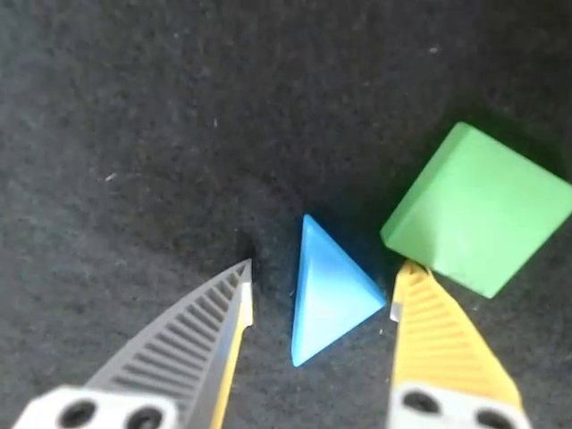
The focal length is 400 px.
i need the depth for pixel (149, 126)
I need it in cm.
11.8 cm
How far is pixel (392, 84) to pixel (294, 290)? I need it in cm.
7.2 cm
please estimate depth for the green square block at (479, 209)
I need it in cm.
11.4 cm
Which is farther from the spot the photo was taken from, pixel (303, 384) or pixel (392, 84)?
pixel (303, 384)
